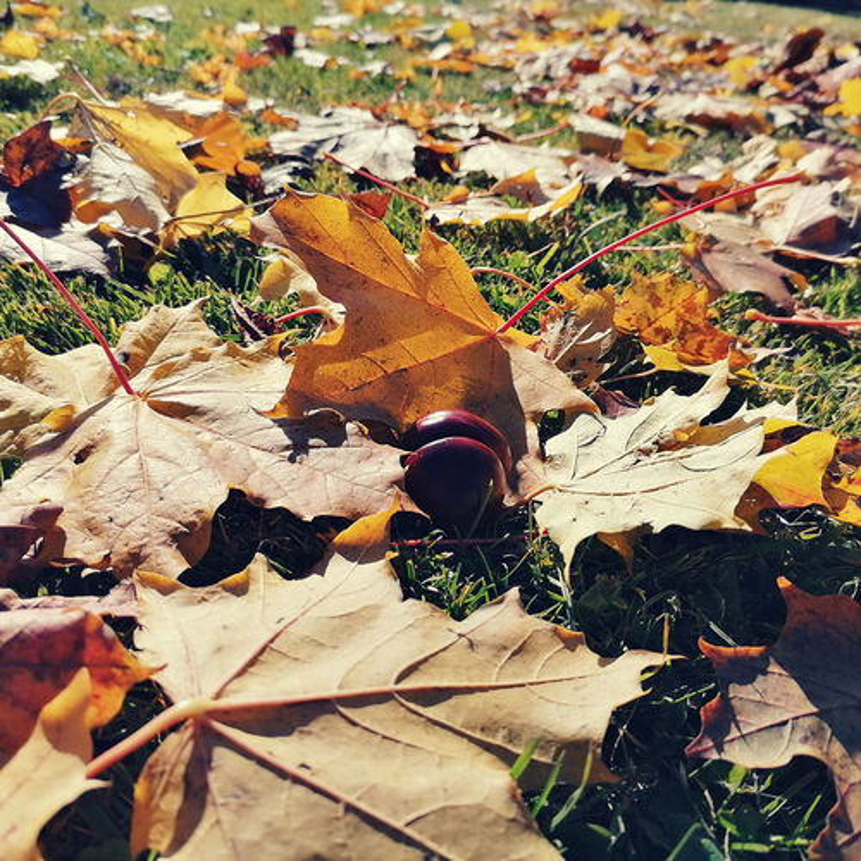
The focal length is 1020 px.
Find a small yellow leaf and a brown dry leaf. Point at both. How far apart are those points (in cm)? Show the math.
Small yellow leaf: at (207, 210), depth ≈ 42.5 cm
Brown dry leaf: at (410, 333), depth ≈ 31.4 cm
Offset across the image ≈ 10.7 cm
Depth offset = 42.5 − 31.4 = 11.1 cm
Straight-line distance = √(offset across the image² + depth offset²) = √(10.7² + 11.1²) = 15.4 cm
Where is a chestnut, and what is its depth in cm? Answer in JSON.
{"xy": [458, 429], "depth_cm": 31.0}
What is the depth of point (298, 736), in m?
0.236
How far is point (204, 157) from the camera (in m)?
0.485
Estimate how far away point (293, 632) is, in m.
0.253
